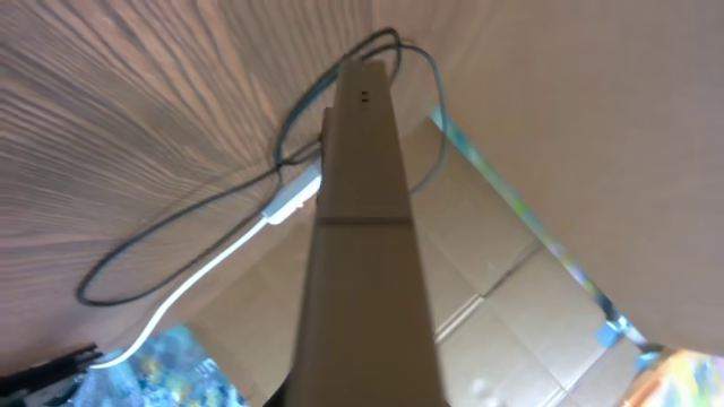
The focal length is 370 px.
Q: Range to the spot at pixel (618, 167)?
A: 59.4 cm
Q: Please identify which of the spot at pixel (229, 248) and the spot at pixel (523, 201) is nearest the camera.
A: the spot at pixel (229, 248)
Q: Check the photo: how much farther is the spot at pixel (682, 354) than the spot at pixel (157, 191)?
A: 57.6 cm
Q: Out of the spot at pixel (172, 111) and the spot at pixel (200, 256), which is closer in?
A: the spot at pixel (172, 111)
